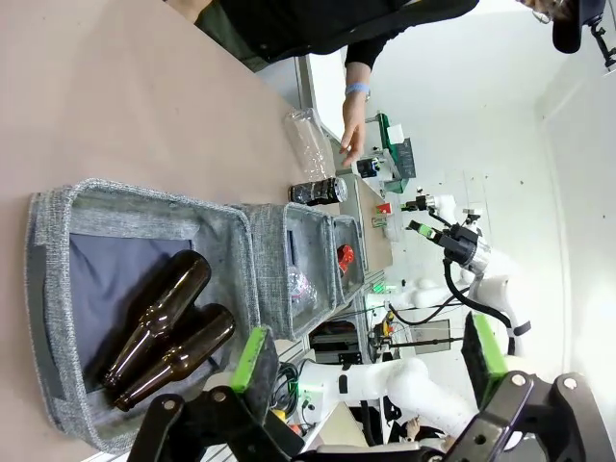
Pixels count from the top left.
What is the direct line distance between the spot at pixel 558,177 and the spot at pixel 296,332? [metres] About 3.27 meters.
Quick one: depth of the spot at pixel 278,215? [metres] About 0.52 meters.
Which of the spot at pixel 575,74 and the spot at pixel 561,170 is at the greater distance from the camera? The spot at pixel 561,170.
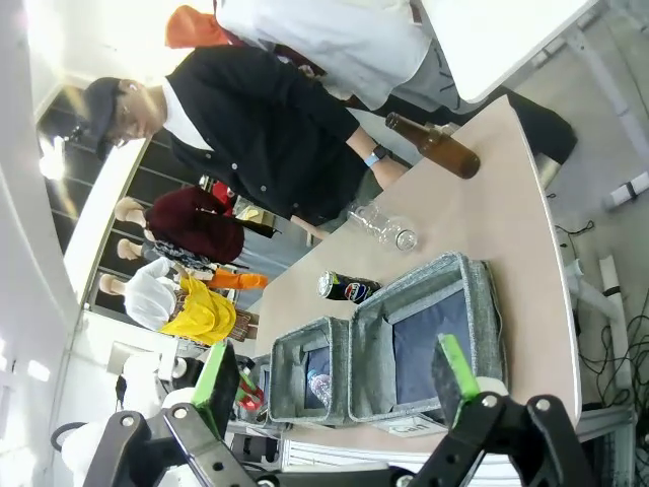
What is the direct line distance between the spot at pixel 309,24 and the spot at pixel 255,227? [metres] About 1.74 meters.
Quick one: depth of the spot at pixel 281,68? [metres] About 0.85 meters.
Which of the spot at pixel 309,24 and the spot at pixel 557,121 is at the greater distance from the camera? The spot at pixel 557,121.
